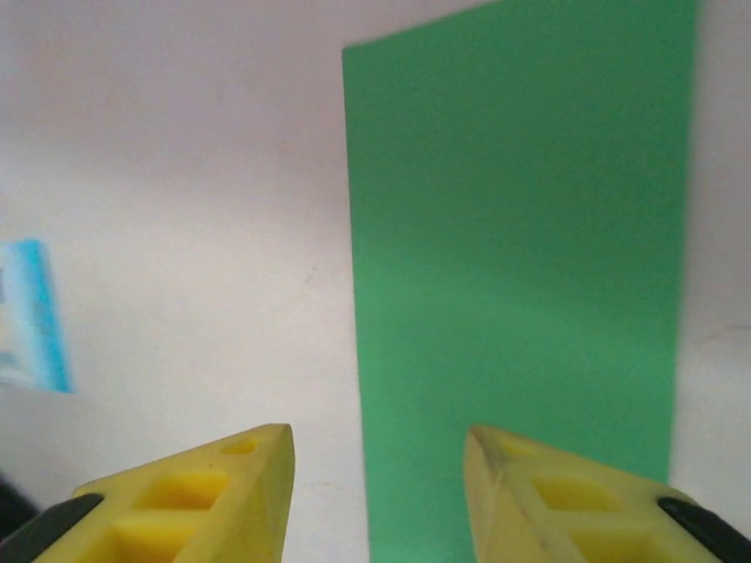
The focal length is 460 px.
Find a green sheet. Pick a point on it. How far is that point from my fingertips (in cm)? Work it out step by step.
Where the fingertips would meet: at (379, 446), depth ≈ 9.4 cm
Green sheet: at (518, 128), depth ≈ 13.0 cm
Forward = object depth - fingertip depth = 13.0 - 9.4 = 3.6 cm
Right of the fingertips ≈ 4.0 cm
Down from the fingertips ≈ -7.7 cm
Straight-line distance = sqrt(forward^2 + right^2 + down^2) = sqrt(3.6^2 + 4.0^2 + (-7.7)^2) = 9.4 cm
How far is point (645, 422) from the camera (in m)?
0.126
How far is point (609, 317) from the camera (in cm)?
12.6
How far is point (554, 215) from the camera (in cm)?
12.9
